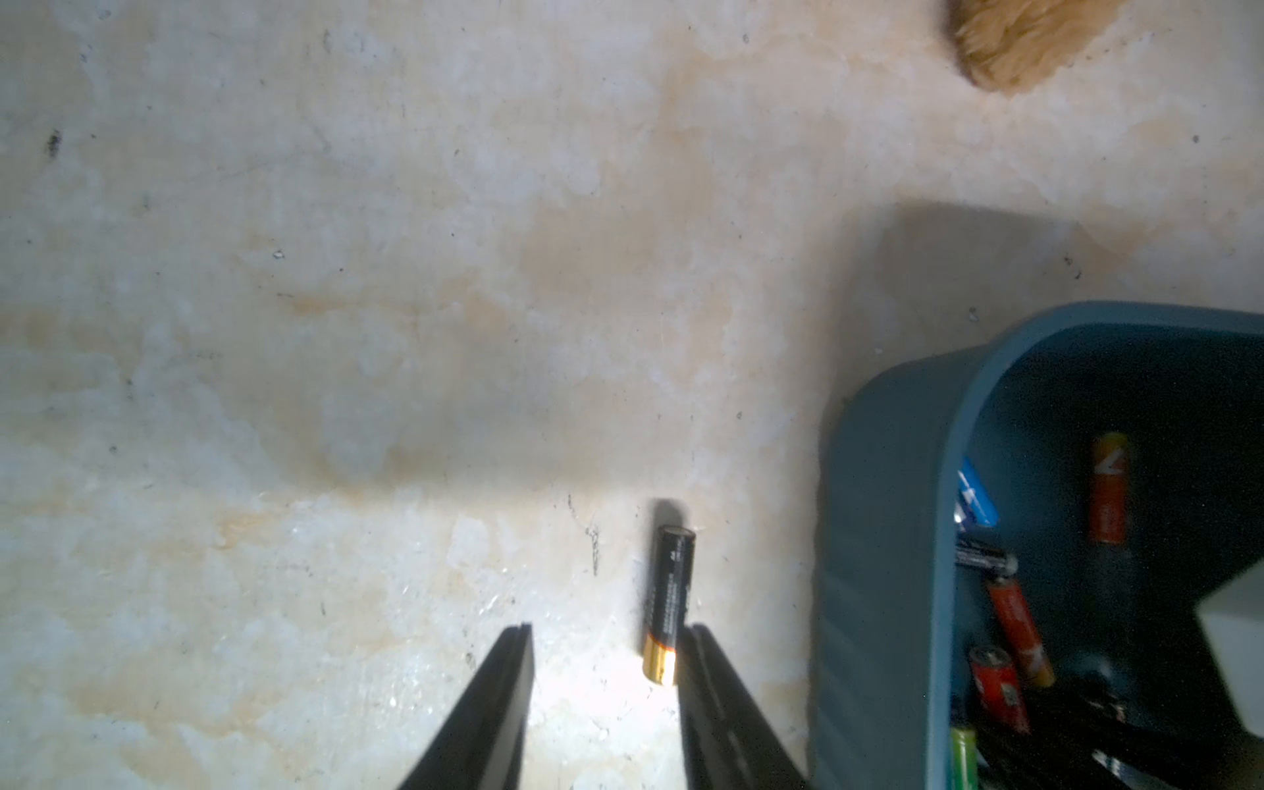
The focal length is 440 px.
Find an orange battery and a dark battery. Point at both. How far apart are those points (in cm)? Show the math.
Orange battery: at (1002, 588), depth ≈ 17.4 cm
Dark battery: at (673, 541), depth ≈ 15.3 cm
Gap in the image plane ≈ 13.5 cm
Depth gap = 17.4 - 15.3 = 2.1 cm
Straight-line distance = sqrt(gap in the image plane^2 + depth gap^2) = sqrt(13.5^2 + 2.1^2) = 13.7 cm
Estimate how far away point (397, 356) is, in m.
0.152
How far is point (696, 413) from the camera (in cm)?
16.6
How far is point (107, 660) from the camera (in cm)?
13.9
